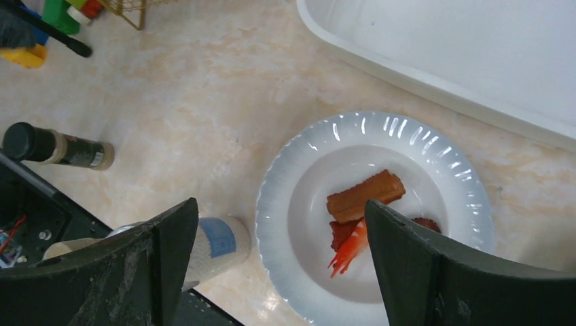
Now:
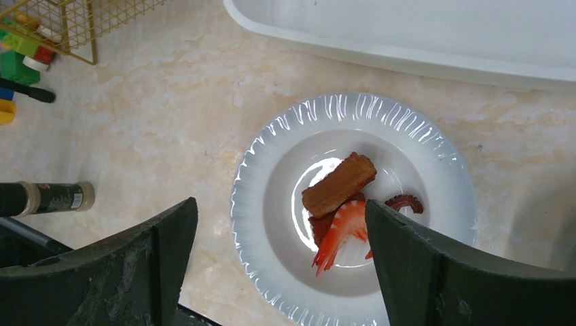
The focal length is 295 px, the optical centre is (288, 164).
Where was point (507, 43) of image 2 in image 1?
[542, 100]
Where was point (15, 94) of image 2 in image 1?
[50, 40]
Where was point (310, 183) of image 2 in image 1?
[338, 190]
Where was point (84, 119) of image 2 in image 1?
[118, 81]
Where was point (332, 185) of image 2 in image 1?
[359, 196]
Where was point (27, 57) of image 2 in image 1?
[72, 7]
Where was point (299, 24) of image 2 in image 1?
[354, 39]
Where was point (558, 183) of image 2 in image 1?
[563, 236]
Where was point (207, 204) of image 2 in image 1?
[229, 190]
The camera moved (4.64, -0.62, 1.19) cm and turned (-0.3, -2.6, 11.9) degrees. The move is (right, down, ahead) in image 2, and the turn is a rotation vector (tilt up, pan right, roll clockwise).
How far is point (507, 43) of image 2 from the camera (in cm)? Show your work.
Same point in image 1: (542, 100)
Lens distortion: small
Corrected for the turn = (542, 100) rotated by (0.3, 2.6, -11.9) degrees = (547, 41)
Disparity in x = 547 − 507 = 40 px
Pixels from centre = 547 − 288 = 259 px
Depth = (focal length × move right − pixels from centre × move ahead) / disparity = (295 × 4.64 − 259 × 1.19) / 40 = (1368.8 − 308.21) / 40 = 1060.59 / 40 = 26.5 cm
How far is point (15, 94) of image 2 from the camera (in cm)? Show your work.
Same point in image 1: (50, 40)
Lens distortion: small
Corrected for the turn = (50, 40) rotated by (0.3, 2.6, -11.9) degrees = (51, 91)
Disparity in x = 51 − 15 = 36 px
Pixels from centre = 51 − 288 = -237 px
Depth = (focal length × move right − pixels from centre × move ahead) / disparity = (295 × 4.64 − (-237) × 1.19) / 36 = (1368.8 − (-282.03)) / 36 = 1650.83 / 36 = 45.9 cm
